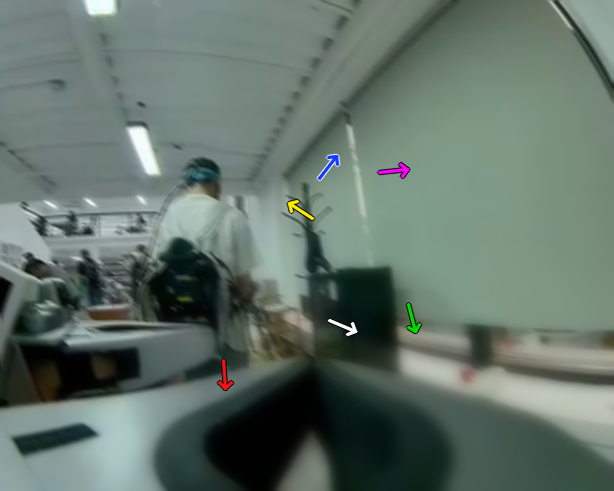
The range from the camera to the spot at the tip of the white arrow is 1.27 m.
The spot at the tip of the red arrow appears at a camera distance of 0.06 m.
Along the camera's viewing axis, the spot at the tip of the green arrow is 1.95 m out.
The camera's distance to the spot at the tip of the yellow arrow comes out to 3.59 m.
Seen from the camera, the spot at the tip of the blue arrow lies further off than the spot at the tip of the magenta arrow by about 0.82 m.
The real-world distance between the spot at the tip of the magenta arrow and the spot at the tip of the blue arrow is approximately 0.98 m.
